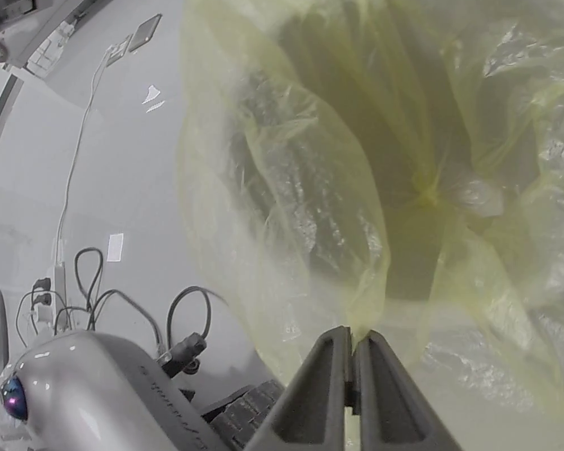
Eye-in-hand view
range offset point (99,323) behind point (212,411) (inches): 13.4
camera-to-point (126,163) distance (inches): 26.5
straight-line distance point (126,163) to point (122,279) (inches): 10.7
point (253,360) camera distance (inches): 15.9
point (122,279) depth estimate (inches): 23.3
lens-to-point (95,274) distance (inches): 26.0
point (124,179) distance from lens (inches): 26.2
3D distance between point (212,411) and point (253,360) (inches): 5.1
